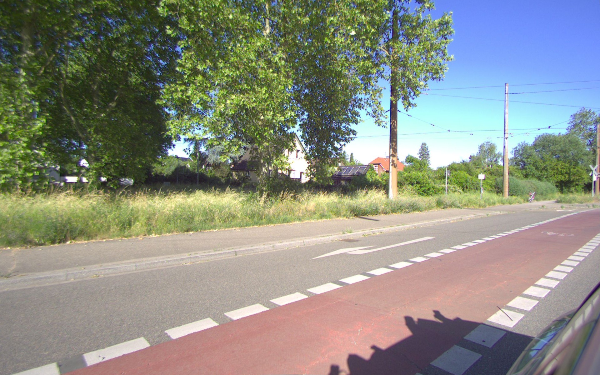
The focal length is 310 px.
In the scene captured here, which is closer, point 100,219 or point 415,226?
point 100,219

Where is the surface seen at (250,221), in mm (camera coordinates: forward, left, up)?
(9949, 1461, -1163)

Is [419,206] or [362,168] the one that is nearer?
[419,206]

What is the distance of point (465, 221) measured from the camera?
13538mm

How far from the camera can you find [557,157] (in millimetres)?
48316

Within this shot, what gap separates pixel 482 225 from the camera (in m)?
12.4

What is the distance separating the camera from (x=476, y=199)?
23.3 metres

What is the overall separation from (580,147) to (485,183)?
1150 inches

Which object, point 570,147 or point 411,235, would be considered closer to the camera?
point 411,235

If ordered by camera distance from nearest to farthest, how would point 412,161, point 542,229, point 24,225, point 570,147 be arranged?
1. point 24,225
2. point 542,229
3. point 570,147
4. point 412,161

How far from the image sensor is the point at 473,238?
8.97m

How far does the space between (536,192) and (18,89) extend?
123ft

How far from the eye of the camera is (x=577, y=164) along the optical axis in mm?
47045

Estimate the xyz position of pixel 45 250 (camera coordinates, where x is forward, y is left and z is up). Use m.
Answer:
(6.25, 5.05, -1.29)

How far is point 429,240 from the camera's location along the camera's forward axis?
28.6 feet

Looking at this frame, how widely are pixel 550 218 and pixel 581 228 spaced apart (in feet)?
13.2

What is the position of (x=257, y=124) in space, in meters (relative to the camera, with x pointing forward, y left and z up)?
(10.57, 1.31, 1.93)

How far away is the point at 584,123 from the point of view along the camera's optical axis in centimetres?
5877

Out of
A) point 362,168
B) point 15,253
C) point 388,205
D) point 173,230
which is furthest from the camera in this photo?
point 362,168

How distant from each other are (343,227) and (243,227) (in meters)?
3.24

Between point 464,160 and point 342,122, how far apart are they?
97.1 ft

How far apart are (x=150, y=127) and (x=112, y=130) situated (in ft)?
17.0

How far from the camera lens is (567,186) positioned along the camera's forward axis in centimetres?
4882
